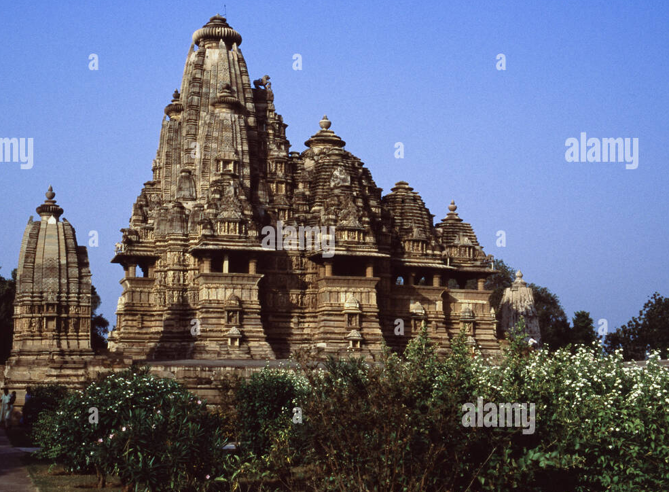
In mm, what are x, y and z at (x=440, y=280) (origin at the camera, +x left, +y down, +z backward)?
(-5372, 1745, -44264)

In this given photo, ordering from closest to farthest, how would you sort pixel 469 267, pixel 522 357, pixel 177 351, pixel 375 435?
pixel 375 435 < pixel 522 357 < pixel 177 351 < pixel 469 267

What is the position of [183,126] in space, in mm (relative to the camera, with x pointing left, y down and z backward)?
(7729, -6110, -44348)

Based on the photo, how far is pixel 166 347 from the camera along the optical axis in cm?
3678

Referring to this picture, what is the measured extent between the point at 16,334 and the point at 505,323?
89.8 feet

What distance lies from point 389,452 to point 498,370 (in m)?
2.73

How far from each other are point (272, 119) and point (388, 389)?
3558 cm

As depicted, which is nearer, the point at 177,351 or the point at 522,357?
the point at 522,357

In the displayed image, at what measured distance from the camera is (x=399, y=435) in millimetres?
10426

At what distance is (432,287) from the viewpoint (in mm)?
43452

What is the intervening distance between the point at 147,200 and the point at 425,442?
3744cm

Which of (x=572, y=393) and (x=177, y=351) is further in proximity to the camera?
(x=177, y=351)

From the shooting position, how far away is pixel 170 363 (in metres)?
27.8

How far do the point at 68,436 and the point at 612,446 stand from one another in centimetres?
953

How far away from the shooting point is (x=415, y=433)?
1050 centimetres

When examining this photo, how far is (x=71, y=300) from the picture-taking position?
28524 mm

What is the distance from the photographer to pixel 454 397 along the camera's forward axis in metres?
10.7

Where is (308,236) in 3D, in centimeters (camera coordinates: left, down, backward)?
(123, -46, -4017)

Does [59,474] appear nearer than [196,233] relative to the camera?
Yes

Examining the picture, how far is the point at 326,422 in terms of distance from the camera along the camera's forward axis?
10.9m

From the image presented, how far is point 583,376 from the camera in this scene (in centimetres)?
1260

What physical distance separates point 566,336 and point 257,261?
111 feet

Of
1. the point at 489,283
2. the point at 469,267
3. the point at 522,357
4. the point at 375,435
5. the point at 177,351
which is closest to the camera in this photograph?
the point at 375,435
